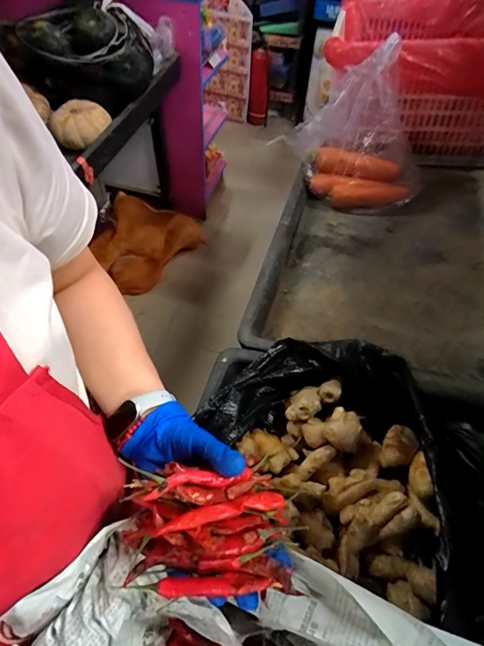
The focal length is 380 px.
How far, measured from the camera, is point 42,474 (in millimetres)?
227

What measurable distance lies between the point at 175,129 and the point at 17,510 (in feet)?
5.405

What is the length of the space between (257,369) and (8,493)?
0.402m

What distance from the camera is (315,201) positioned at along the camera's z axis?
95.7 cm

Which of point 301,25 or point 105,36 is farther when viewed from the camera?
point 301,25

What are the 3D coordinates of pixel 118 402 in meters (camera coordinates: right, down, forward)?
(-0.114, 0.073, 0.352)

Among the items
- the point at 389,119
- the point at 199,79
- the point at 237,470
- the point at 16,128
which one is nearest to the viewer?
the point at 16,128

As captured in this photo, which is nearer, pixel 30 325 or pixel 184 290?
pixel 30 325

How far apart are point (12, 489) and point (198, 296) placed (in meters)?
1.488

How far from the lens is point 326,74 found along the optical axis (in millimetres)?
1633

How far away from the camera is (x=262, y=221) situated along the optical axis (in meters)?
1.782

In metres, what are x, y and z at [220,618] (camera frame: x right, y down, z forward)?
(-0.017, 0.233, 0.303)

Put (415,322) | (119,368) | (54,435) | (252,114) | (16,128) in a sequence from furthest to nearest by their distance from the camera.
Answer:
1. (252,114)
2. (415,322)
3. (119,368)
4. (54,435)
5. (16,128)

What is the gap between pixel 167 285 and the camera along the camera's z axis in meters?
1.719

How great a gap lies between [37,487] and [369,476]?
0.439m

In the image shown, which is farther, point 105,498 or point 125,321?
point 125,321

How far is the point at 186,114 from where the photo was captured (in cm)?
148.7

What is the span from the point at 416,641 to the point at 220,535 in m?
0.151

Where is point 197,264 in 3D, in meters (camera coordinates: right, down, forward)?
(-0.206, -0.272, 1.772)

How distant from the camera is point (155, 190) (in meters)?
1.668

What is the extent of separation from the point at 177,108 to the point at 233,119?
2.555ft

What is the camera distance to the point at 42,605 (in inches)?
11.21

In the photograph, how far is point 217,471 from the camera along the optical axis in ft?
0.905
